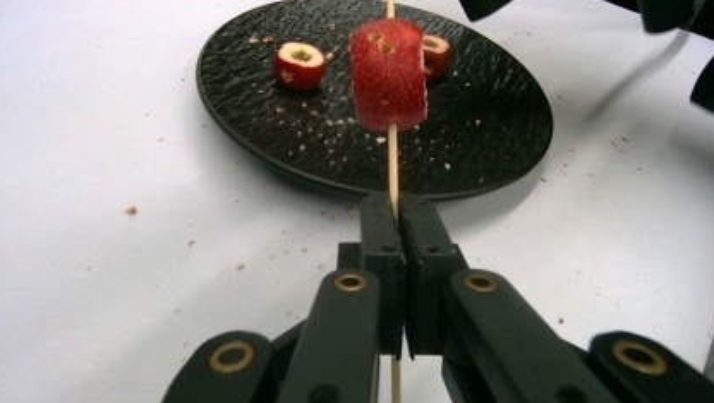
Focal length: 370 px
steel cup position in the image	Not in frame.
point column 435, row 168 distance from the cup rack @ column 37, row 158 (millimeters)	Cup rack not visible.
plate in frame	1.
